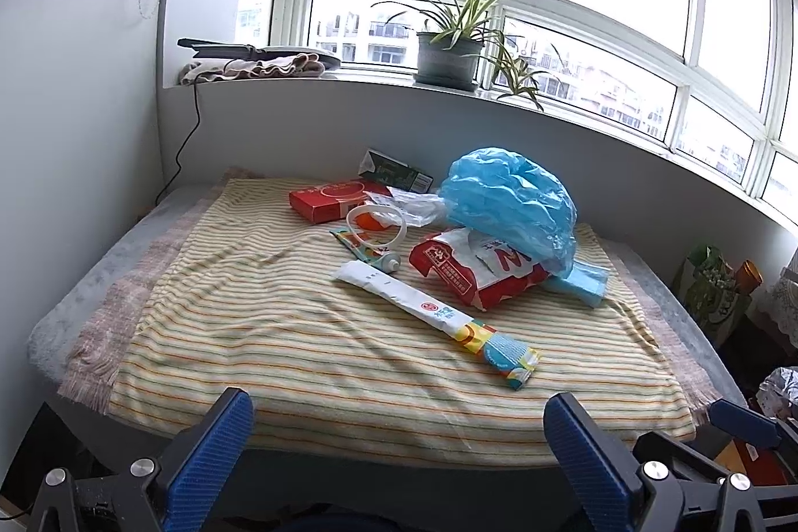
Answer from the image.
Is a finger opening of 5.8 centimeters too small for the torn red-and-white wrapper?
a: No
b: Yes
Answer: b
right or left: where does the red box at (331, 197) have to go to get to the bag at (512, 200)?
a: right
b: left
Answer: a
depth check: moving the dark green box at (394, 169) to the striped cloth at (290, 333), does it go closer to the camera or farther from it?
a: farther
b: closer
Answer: b
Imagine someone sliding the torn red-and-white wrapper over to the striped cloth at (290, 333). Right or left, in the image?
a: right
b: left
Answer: b
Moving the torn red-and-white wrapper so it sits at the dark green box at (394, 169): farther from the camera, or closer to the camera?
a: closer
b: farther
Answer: b
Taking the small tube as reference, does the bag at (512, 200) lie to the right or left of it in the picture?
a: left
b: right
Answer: b
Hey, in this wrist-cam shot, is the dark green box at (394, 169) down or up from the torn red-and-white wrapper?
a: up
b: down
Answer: a
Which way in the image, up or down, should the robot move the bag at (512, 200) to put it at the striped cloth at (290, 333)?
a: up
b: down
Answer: b
